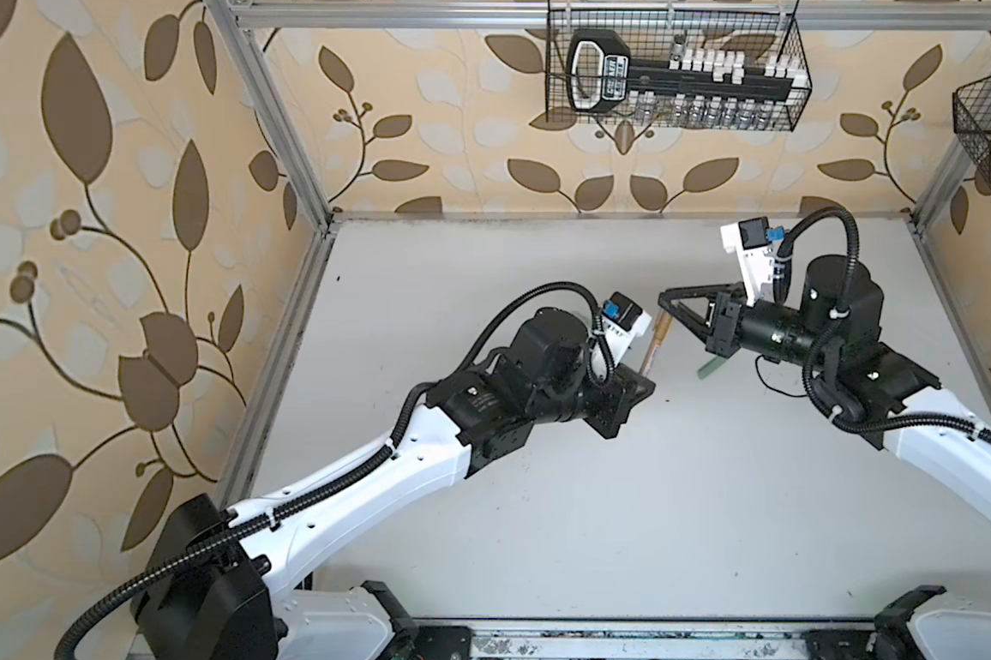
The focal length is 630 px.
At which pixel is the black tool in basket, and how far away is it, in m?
(602, 78), 0.854 m
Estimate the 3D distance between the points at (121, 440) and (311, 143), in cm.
59.3
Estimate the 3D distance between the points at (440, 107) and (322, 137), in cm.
23.7
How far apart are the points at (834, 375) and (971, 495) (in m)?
0.142
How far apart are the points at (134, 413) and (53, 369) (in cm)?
12.8
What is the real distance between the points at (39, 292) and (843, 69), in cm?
109.7
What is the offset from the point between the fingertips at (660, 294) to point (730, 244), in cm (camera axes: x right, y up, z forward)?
6.6, 5.4, -6.7
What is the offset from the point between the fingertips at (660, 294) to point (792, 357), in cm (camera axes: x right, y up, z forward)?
12.3, -6.3, -9.0
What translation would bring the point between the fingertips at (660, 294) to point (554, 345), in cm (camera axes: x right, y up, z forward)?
-11.6, -4.3, -15.4
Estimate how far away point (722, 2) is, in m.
0.935
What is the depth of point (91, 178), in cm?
70.5
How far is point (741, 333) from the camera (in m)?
0.665
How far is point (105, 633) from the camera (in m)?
0.384
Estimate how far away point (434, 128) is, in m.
1.106
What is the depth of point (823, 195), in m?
1.223
